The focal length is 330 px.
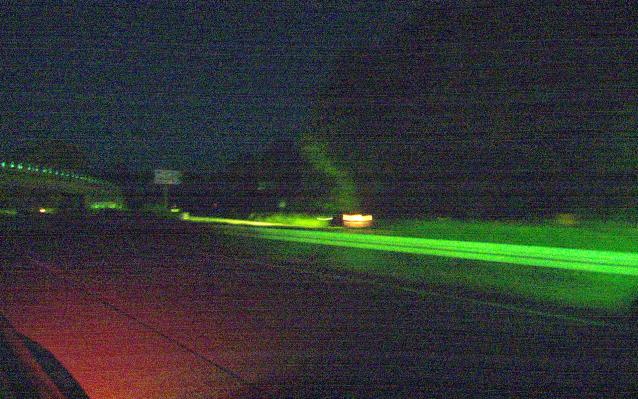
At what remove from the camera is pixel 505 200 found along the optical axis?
24306 mm

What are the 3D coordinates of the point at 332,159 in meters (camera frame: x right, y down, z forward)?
(1.98, -4.19, 36.29)

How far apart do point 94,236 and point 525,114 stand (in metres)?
24.3

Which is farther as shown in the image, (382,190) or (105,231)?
(382,190)

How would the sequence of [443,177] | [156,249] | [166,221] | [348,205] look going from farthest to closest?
[348,205] → [443,177] → [166,221] → [156,249]

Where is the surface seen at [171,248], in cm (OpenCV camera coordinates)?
(-470, 161, 1092)

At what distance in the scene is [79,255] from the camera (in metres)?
9.56

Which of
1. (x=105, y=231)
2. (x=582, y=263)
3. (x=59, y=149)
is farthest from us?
(x=59, y=149)

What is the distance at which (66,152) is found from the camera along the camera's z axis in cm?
7985

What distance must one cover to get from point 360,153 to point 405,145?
163 inches

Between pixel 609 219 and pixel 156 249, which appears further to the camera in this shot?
pixel 609 219

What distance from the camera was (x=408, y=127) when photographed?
2357 centimetres

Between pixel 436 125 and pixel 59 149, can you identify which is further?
pixel 59 149

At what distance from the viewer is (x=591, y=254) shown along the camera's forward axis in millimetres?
4890

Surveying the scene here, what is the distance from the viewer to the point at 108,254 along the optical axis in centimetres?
966

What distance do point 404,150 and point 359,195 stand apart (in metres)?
7.72

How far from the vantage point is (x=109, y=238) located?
14491mm

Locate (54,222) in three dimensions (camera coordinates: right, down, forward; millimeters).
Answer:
(-19515, 1784, 24971)

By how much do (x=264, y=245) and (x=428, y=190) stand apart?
2022cm

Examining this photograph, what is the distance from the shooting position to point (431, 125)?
22129 millimetres

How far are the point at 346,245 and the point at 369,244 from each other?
89cm

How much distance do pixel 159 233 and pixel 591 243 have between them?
1495 centimetres

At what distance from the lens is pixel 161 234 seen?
45.7 feet
